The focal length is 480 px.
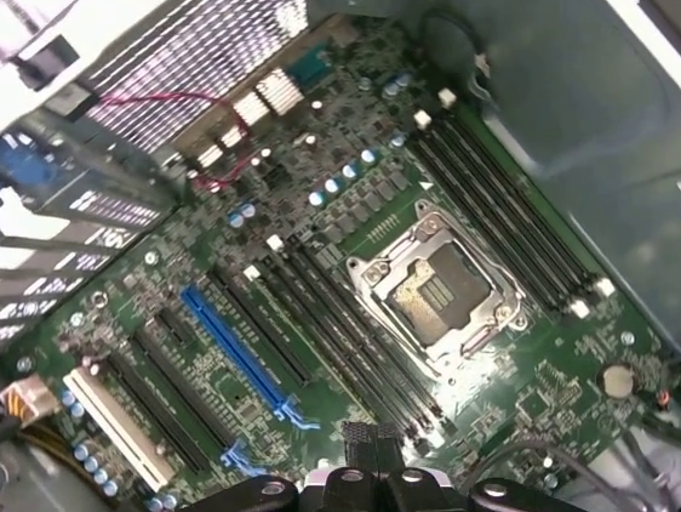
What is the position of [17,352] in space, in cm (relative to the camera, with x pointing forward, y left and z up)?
(29.7, 20.1, -6.0)

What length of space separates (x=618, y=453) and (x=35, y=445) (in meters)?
0.37

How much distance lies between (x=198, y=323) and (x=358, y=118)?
164 mm

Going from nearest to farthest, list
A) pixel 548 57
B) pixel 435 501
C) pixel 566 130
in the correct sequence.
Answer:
pixel 435 501, pixel 548 57, pixel 566 130

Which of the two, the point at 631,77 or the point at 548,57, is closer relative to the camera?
the point at 631,77

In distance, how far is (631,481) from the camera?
1.027 feet

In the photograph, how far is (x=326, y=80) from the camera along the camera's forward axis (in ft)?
1.00

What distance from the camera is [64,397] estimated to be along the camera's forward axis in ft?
0.95

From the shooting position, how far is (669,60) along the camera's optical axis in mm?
153

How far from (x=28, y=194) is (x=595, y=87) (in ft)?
0.79

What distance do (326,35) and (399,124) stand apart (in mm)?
69

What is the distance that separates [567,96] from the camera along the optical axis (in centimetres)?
22.4

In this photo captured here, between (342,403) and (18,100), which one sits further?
(342,403)

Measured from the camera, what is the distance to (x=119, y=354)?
0.974 feet

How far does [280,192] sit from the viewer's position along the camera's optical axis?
0.992ft

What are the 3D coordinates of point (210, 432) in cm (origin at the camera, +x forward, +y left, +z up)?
(28.6, 7.8, -10.6)

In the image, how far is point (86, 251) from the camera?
10.22 inches
